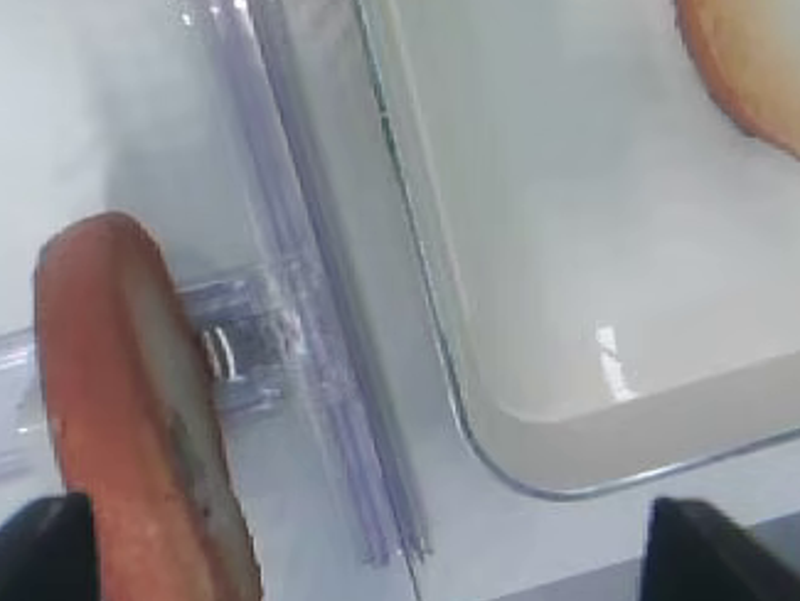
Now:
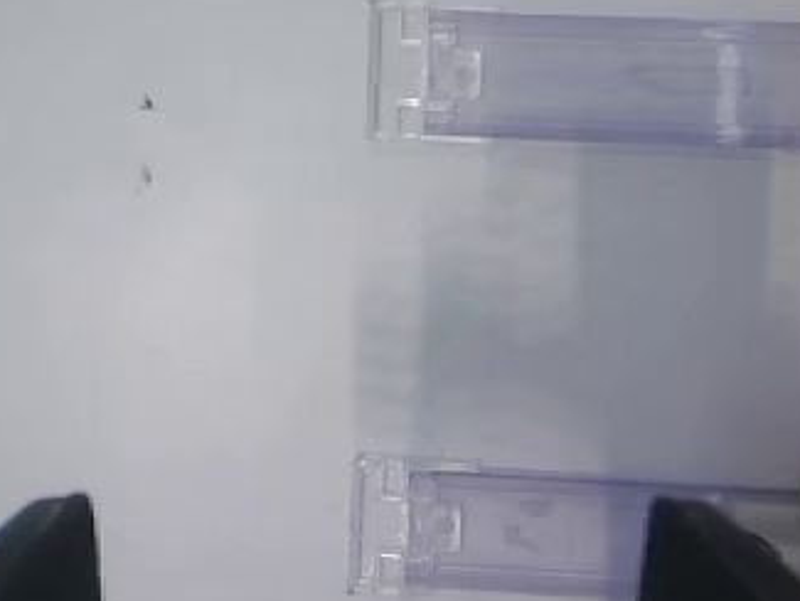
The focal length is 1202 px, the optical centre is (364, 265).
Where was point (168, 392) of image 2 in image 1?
out of view
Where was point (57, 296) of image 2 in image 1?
out of view
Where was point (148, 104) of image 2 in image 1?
out of view
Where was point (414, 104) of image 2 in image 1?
out of view
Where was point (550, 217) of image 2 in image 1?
out of view
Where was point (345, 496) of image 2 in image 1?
out of view
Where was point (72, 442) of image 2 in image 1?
out of view
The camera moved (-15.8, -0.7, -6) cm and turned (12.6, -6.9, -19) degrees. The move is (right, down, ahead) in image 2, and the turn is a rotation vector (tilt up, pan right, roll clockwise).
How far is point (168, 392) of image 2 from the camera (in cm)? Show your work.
Match in image 1: out of view, so can't triangulate
Depth: about 34.7 cm
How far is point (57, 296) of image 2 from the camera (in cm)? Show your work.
Match in image 1: out of view, so can't triangulate
Depth: about 34.7 cm
